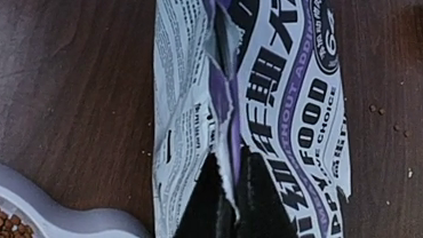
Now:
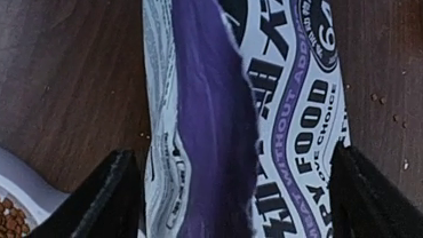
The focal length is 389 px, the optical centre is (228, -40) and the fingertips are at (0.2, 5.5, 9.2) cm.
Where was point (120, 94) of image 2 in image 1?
[121, 114]
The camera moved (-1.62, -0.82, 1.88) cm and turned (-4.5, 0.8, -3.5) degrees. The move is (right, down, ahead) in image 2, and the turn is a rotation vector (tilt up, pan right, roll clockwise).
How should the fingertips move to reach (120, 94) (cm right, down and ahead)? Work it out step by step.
Match in image 1: (121, 114)
Lens distortion: too large to triangulate
Depth by eye ≈ 31.5 cm
Right of the camera ≈ -9.4 cm
Down from the camera ≈ 11.6 cm
Offset = (right, down, depth) - fingertips = (-9.4, 11.6, 31.5) - (0.2, 5.5, 9.2) = (-9.6, 6.1, 22.3) cm
If I closed now, would that point be between the fingertips? no
